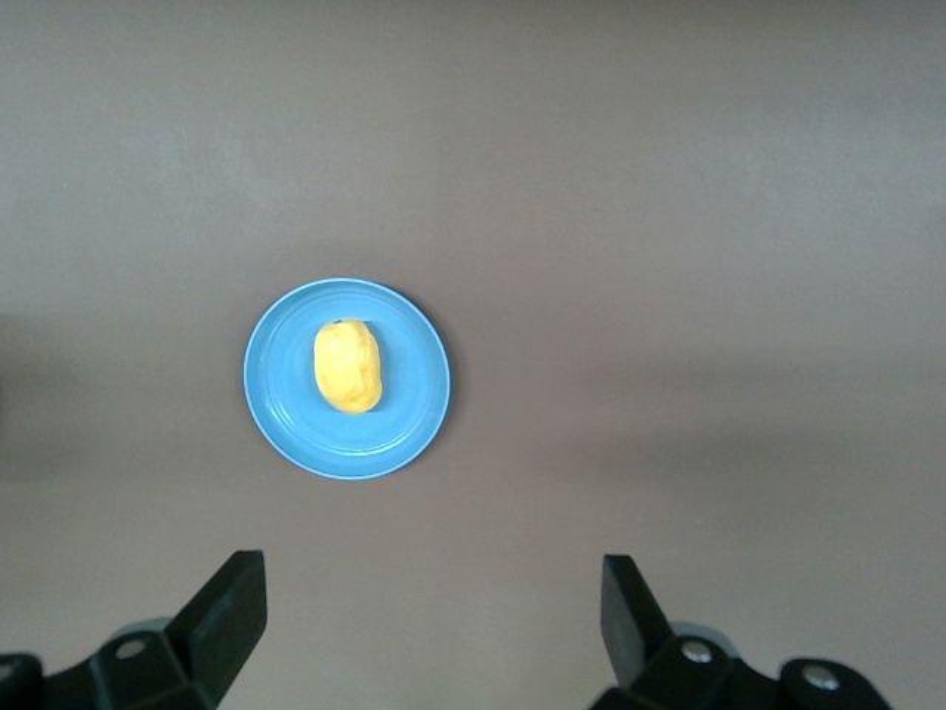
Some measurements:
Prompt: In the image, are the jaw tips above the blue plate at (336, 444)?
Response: No.

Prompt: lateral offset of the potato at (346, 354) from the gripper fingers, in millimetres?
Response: Left 102 mm.

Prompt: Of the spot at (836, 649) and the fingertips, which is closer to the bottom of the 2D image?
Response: The spot at (836, 649).

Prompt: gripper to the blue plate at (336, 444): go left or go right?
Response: Left.

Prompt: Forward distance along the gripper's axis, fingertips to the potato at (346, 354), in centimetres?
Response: 35.5 cm.

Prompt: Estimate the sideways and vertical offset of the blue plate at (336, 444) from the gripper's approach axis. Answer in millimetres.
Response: Left 127 mm, then down 75 mm.

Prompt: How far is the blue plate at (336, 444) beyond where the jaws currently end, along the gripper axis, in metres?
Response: 0.407 m.

